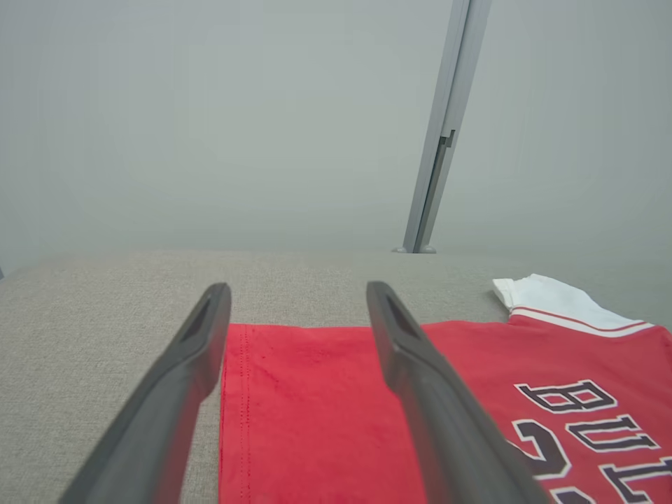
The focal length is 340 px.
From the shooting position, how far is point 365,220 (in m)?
0.779

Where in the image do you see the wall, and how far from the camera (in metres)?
(140,139), 0.637 metres

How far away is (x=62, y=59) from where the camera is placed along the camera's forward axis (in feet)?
1.829

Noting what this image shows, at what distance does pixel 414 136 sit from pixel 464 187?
170 millimetres

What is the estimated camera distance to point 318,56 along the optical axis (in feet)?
2.066

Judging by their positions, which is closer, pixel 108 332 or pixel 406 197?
pixel 108 332

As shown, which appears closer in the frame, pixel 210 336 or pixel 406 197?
pixel 210 336

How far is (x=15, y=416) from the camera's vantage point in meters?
0.209

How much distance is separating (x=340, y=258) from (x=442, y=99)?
43.9cm

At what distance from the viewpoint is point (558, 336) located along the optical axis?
0.330m

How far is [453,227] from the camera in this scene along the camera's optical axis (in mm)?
827

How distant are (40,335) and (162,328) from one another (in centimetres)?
11.1

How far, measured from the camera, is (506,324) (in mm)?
338

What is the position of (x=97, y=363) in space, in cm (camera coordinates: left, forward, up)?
(19.5, 25.8, -9.1)

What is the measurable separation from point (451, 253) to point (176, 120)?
664 millimetres

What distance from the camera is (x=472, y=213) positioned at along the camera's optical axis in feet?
2.683

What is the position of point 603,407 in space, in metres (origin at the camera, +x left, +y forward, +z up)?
(-0.208, 0.268, -0.121)

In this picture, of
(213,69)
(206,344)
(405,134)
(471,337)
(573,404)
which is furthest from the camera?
(405,134)
